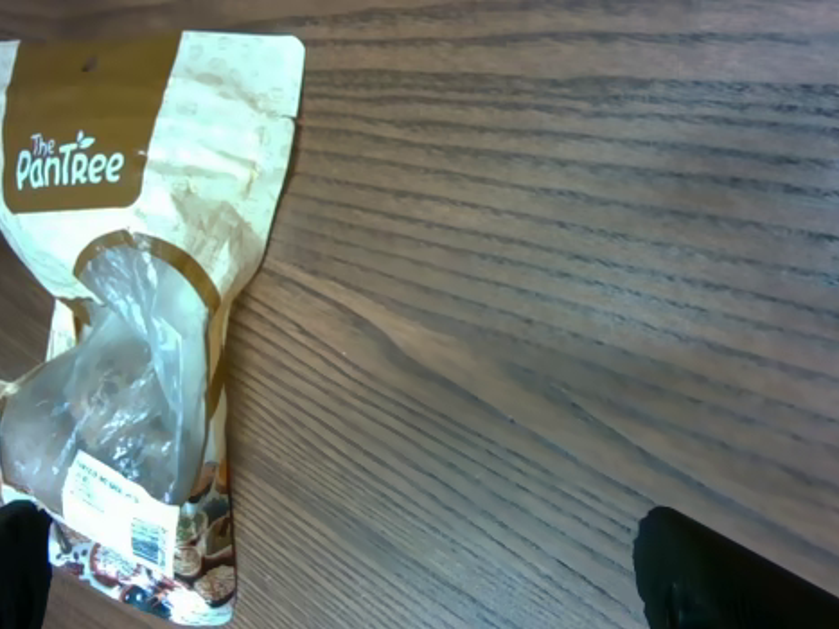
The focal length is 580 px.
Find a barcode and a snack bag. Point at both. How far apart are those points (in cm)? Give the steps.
Barcode: pixel (150, 532), depth ≈ 21.3 cm
Snack bag: pixel (121, 137), depth ≈ 19.1 cm
Difference in the image plane ≈ 13.8 cm
Depth difference = 21.3 - 19.1 = 2.2 cm
Distance = √(difference in the image plane² + depth difference²) = √(13.8² + 2.2²) = 14.0 cm
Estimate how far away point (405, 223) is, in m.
0.180
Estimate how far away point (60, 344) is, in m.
0.274
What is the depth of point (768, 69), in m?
0.129
